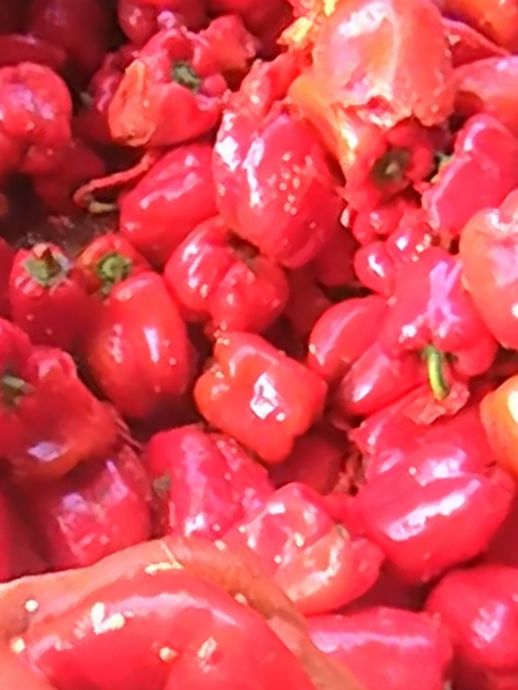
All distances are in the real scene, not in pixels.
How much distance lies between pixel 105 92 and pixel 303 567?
18.51 inches

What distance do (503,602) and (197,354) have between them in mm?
317

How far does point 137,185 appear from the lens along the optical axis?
2.773ft

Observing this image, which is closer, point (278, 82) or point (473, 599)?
point (473, 599)

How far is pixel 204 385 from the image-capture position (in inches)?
29.86

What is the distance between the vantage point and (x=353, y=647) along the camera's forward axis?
59.7cm

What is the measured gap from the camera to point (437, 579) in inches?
26.97

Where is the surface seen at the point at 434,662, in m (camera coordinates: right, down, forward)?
(0.109, 0.197, 0.588)

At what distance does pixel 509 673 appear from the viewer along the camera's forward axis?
0.63m

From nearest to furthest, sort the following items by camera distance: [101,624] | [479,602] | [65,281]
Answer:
[101,624] < [479,602] < [65,281]

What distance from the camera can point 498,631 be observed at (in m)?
0.63

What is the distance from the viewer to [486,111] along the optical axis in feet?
2.55

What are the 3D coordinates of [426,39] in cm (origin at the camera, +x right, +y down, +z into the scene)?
(12.6, -23.0, 72.8)

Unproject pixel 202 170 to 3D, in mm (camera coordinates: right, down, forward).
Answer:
(-50, -153, 833)

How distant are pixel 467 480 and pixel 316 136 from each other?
0.995 feet

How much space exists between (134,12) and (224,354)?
325mm

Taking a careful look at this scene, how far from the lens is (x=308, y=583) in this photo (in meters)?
0.62

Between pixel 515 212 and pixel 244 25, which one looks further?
pixel 244 25

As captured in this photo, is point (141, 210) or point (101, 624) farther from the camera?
point (141, 210)

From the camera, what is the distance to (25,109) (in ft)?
2.54

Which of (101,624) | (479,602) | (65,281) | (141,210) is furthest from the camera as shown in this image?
(141,210)

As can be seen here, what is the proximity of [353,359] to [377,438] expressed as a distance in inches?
2.65

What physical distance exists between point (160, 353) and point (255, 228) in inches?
5.03
